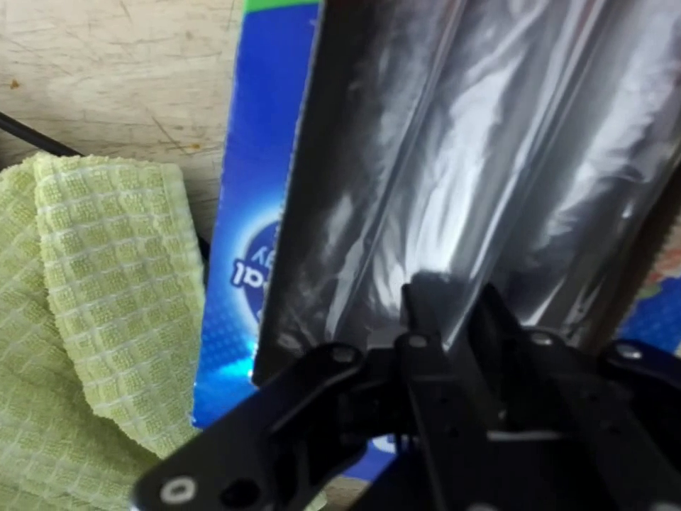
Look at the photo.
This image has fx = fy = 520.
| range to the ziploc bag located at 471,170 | 14.4 cm |
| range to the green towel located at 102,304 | 21.3 cm |
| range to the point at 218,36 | 19.5 cm |
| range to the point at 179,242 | 21.4 cm |
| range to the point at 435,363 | 11.6 cm |
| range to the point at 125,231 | 21.1 cm |
